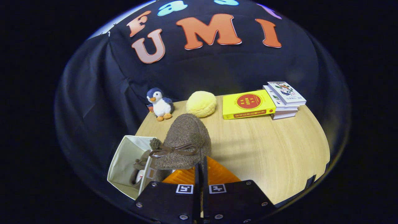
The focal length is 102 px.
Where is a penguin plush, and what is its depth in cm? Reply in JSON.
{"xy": [160, 104], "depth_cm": 59.5}
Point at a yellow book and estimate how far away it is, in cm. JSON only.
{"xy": [248, 105], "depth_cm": 45.4}
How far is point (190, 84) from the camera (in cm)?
74.2
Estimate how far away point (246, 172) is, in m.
0.277
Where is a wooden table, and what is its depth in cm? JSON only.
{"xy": [264, 149], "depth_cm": 32.4}
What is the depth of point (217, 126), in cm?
48.0
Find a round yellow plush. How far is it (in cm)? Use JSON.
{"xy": [201, 103], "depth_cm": 49.5}
